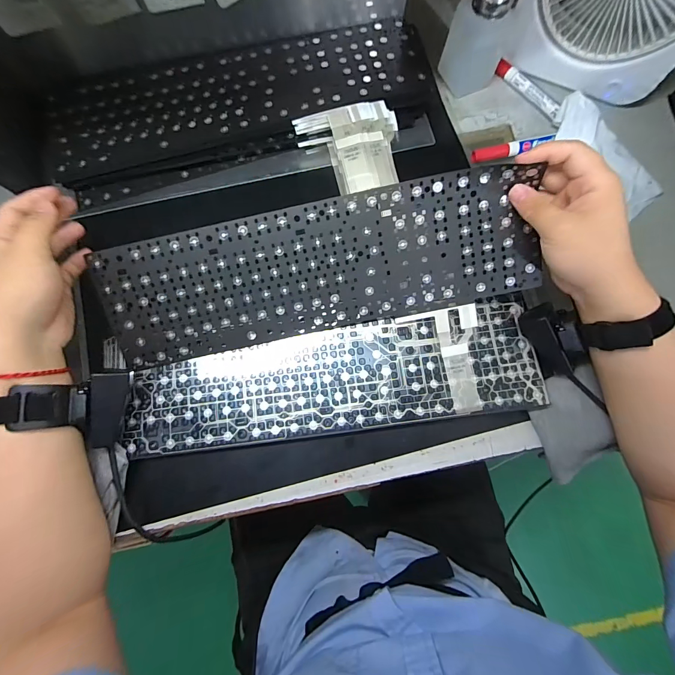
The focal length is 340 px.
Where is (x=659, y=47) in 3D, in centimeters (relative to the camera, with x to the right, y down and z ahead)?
(35.1, -31.6, 36.6)

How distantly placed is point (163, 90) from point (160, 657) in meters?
0.882

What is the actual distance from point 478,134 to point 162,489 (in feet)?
1.822

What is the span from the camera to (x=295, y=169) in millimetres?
411

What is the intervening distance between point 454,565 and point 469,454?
265mm

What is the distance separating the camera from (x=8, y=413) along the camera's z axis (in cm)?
26.2

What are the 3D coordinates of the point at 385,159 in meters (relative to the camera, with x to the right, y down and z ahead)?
(0.054, -0.202, 0.379)

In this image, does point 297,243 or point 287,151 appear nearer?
point 297,243

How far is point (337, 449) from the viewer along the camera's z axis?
340 mm

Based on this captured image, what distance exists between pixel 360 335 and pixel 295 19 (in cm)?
41.1

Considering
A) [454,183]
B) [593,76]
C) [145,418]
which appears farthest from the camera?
[593,76]

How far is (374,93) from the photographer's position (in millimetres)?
390

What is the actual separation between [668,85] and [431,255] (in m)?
0.425

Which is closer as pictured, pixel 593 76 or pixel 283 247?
pixel 283 247

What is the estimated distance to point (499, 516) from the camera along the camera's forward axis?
1.894 feet

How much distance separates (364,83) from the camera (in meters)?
0.394

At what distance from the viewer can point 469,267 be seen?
33.1 centimetres

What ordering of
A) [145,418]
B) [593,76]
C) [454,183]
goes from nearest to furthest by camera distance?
1. [454,183]
2. [145,418]
3. [593,76]

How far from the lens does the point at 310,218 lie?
1.027 ft

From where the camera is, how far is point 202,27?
0.414 meters

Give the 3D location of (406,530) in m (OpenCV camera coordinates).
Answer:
(0.124, 0.345, 0.601)

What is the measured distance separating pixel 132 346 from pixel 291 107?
0.321 meters

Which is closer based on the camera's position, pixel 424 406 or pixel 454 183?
pixel 454 183
